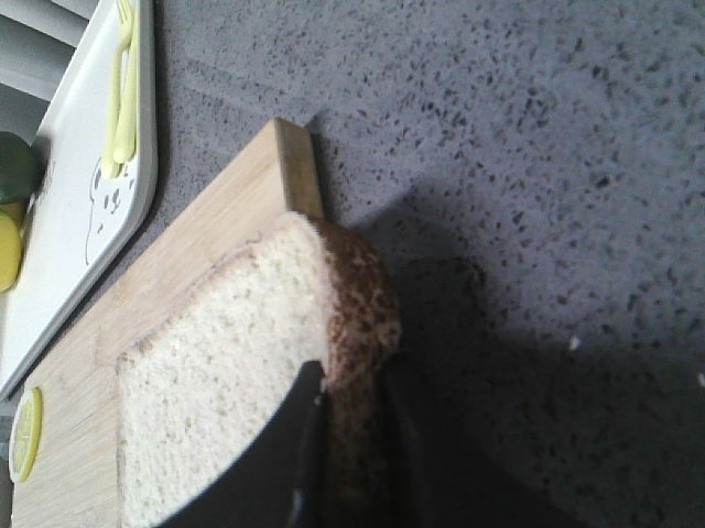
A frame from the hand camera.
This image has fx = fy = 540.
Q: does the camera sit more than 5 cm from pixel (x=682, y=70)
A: yep
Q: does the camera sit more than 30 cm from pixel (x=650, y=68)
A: nope
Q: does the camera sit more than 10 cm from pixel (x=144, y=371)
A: yep
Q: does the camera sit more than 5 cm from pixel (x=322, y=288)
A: yep
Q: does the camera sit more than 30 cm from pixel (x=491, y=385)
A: nope
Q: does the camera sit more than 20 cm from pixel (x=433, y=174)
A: nope
